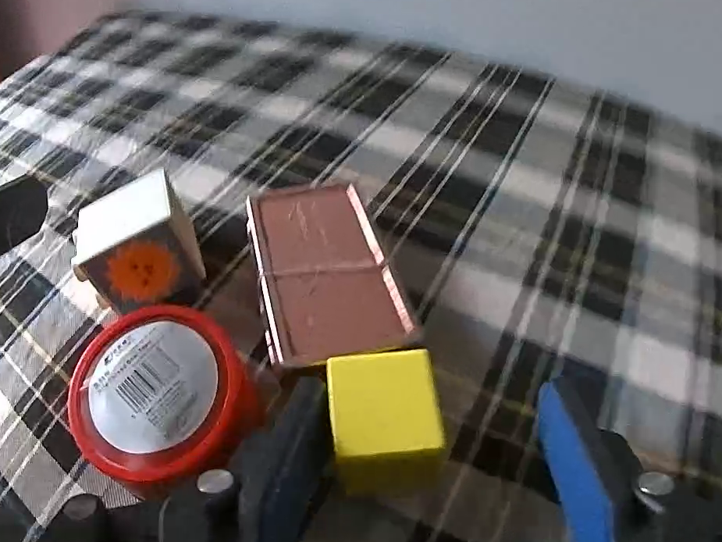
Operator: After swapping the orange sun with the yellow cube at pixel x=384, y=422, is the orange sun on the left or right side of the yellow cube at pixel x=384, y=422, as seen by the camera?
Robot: right
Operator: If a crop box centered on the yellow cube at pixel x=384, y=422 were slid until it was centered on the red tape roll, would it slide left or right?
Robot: left
